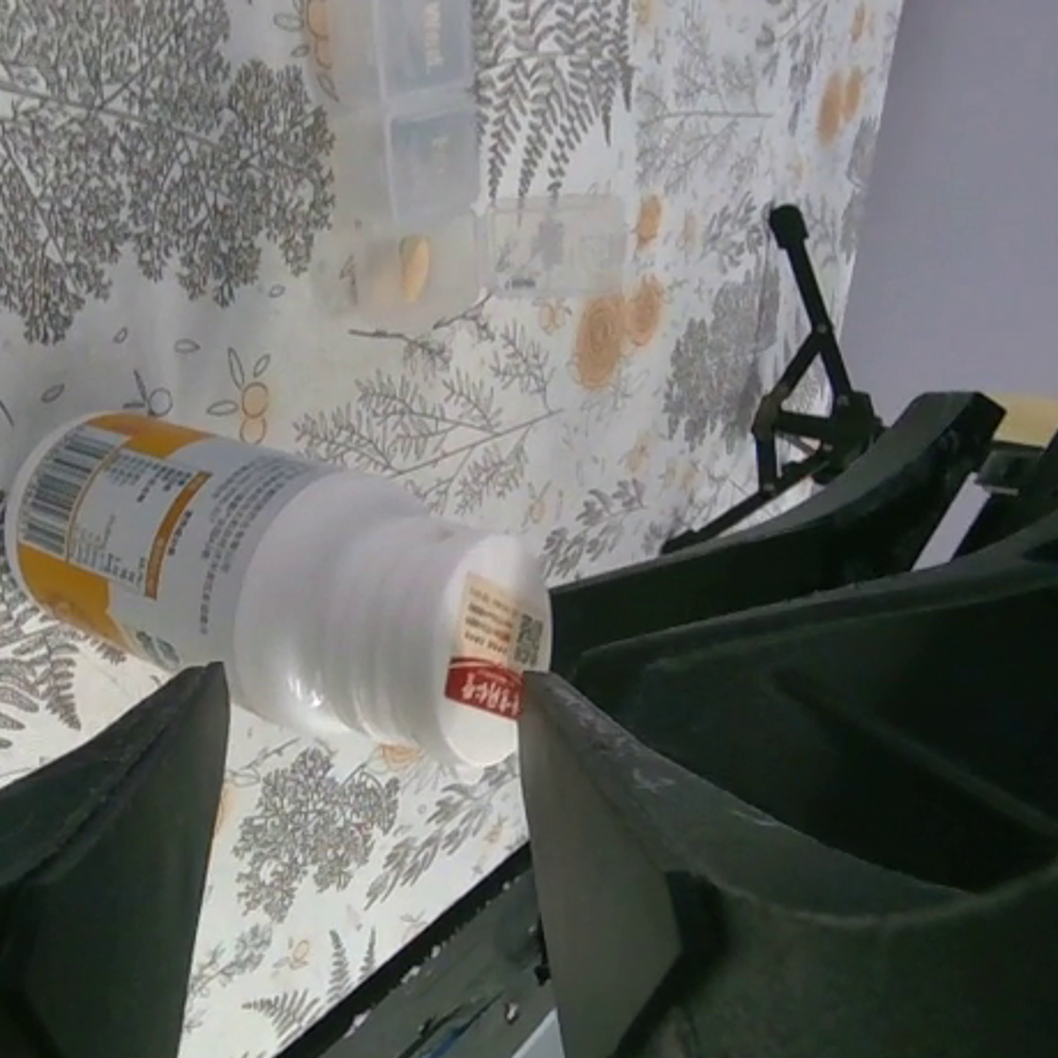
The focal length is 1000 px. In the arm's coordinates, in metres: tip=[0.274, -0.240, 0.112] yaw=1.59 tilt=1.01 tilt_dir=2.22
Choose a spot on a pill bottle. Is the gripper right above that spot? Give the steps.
Pill bottle: pixel (238, 554)
Spot straight below the gripper: (211, 630)
Gap right in the image: about 0.006 m
Gap up in the image: about 0.012 m
Image right, in the arm's axes = (cos(yaw), sin(yaw)) = (cos(1.59), sin(1.59)) = (-0.019, 1.000)
Image up, in the arm's axes = (-sin(yaw), cos(yaw)) = (-1.000, -0.019)
Move = gap right * image right + gap up * image up = 0.006 * (-0.019, 1.000) + 0.012 * (-1.000, -0.019) = (-0.012, 0.006) m
New position = tip + move = (0.274, -0.240) + (-0.012, 0.006) = (0.262, -0.234) m
Distance to move = sqrt((-0.012)^2 + 0.006^2) = 0.013 m
Lined up (within 0.02 m)? 0.013 < 0.02, so yes
